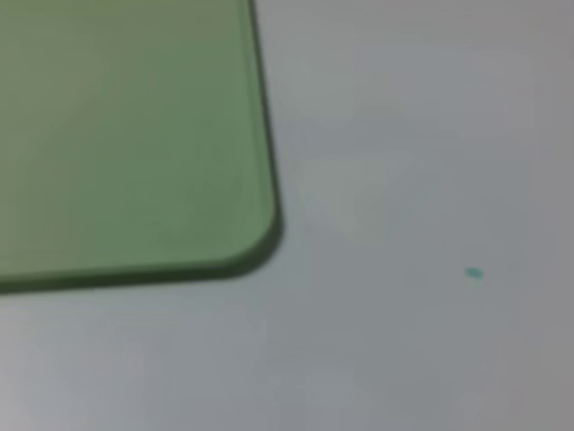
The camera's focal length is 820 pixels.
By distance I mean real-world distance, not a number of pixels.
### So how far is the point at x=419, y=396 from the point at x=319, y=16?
0.243 m

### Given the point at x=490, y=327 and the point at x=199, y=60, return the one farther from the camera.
the point at x=199, y=60

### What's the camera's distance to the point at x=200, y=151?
0.434 m

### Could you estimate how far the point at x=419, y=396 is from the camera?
0.373 m

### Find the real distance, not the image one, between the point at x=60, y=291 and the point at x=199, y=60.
0.161 m

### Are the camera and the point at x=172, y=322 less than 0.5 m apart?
yes

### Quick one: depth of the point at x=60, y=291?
0.386 m

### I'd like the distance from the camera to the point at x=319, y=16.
0.502 m

